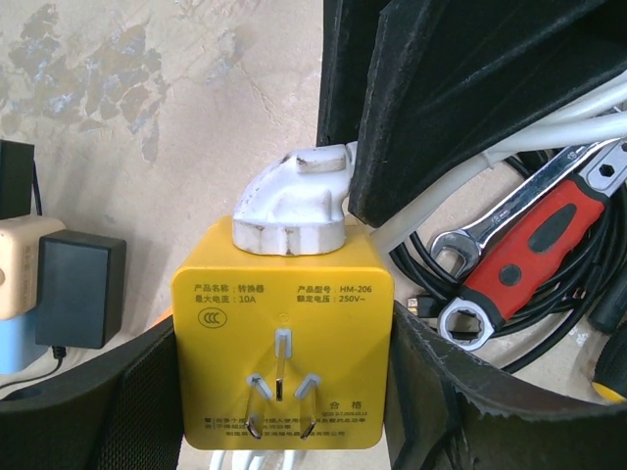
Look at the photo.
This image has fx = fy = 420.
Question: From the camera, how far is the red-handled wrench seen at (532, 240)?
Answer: 10.1 inches.

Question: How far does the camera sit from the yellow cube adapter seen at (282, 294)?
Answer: 4.3 inches.

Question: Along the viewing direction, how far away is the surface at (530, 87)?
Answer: 4.2 inches.

